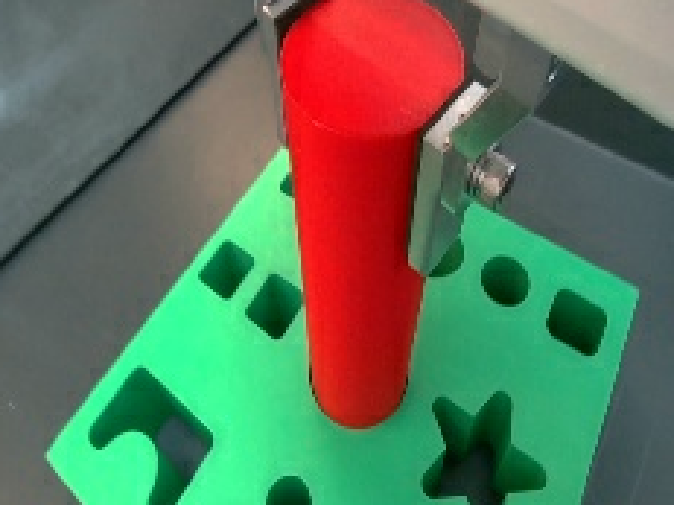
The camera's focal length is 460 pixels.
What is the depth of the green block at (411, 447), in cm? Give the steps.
Real span ≈ 24.2 cm
Edges: (115, 362), (581, 496)
Span in pixels = √((581 − 115)² + (496 − 362)²) = 485 px
Distance = focal length × real span ÷ span in pixels = 460 × 24.2 ÷ 485 = 23.0 cm
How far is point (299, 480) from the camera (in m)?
0.218
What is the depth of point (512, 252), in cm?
26.4
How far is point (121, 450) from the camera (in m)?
0.231
